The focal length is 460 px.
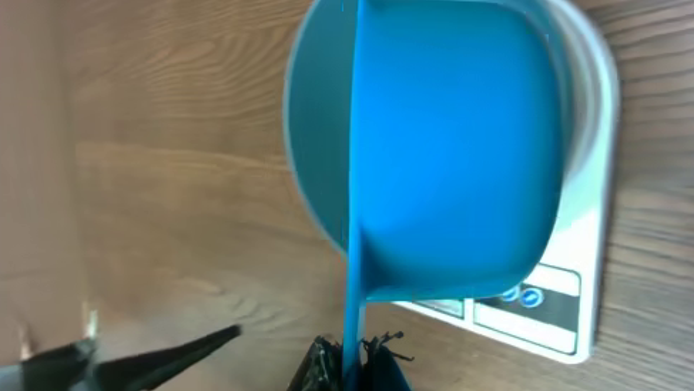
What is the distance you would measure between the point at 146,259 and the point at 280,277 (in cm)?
32.1

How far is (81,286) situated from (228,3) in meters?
0.692

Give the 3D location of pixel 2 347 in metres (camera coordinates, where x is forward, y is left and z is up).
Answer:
(0.826, 0.607, -0.268)

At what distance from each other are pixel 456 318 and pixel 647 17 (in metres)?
0.212

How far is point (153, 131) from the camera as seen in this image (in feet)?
2.047

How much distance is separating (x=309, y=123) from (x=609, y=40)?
0.175 metres

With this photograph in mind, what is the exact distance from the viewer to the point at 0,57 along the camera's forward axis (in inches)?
29.69

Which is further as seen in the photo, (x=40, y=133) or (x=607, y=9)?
(x=40, y=133)

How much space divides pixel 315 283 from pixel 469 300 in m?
0.173

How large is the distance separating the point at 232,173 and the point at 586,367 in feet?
1.245

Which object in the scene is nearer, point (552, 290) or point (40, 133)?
point (552, 290)

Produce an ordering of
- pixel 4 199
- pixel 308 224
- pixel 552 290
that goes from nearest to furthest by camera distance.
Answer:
pixel 552 290
pixel 308 224
pixel 4 199

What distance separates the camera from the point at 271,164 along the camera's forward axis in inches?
18.09

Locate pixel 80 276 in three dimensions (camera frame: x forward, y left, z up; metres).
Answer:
(0.901, 0.513, -0.155)

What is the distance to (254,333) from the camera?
1.716 feet

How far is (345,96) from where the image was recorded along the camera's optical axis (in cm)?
29.5

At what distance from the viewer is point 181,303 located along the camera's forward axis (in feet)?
2.084

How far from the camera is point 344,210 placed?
284 mm

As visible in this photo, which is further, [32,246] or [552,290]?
[32,246]

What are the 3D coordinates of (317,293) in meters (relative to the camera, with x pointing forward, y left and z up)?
(0.439, 0.028, -0.093)

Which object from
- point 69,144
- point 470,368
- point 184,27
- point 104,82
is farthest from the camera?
point 69,144

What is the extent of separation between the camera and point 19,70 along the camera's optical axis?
77.5 cm

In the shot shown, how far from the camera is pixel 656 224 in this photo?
241 millimetres
